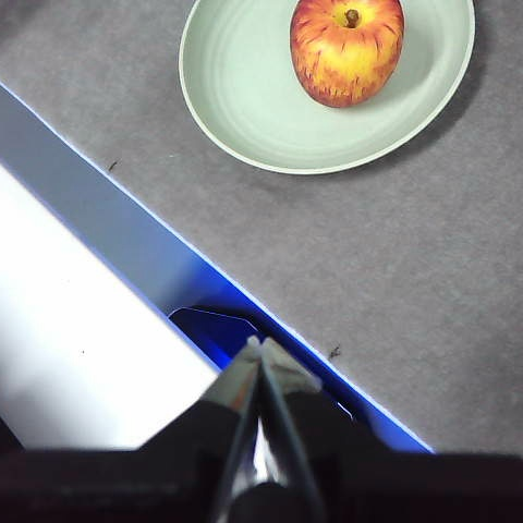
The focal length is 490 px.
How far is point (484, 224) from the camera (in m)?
0.30
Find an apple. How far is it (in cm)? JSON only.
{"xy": [347, 50], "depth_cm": 28.3}
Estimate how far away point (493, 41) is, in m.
0.33
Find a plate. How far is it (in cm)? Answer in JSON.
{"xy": [253, 97], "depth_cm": 36.9}
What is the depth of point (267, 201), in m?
0.35
